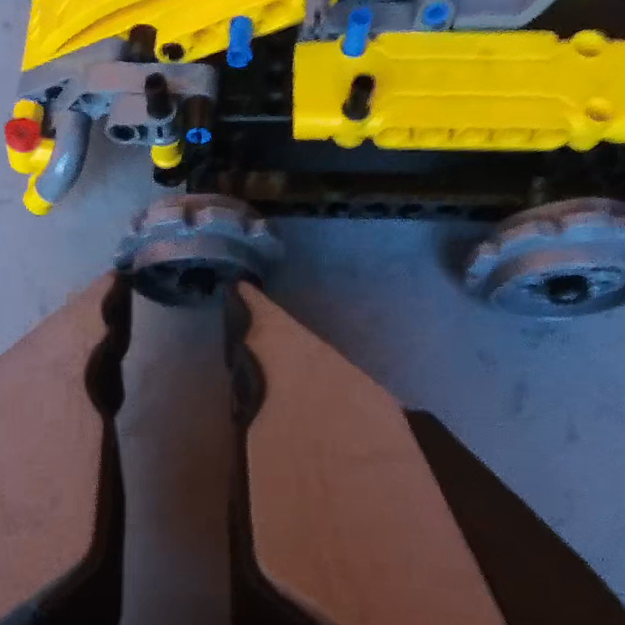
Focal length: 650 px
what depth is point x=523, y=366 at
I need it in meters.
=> The camera is 0.170 meters from point x=523, y=366.
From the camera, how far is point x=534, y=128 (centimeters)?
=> It's 14.5 centimeters away.
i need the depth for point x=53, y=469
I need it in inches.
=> Somewhere near 3.1 inches.
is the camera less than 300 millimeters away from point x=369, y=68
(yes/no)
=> Yes
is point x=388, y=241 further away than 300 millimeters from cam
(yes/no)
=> No
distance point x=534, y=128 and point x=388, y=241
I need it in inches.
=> Around 1.8 inches, point to point.
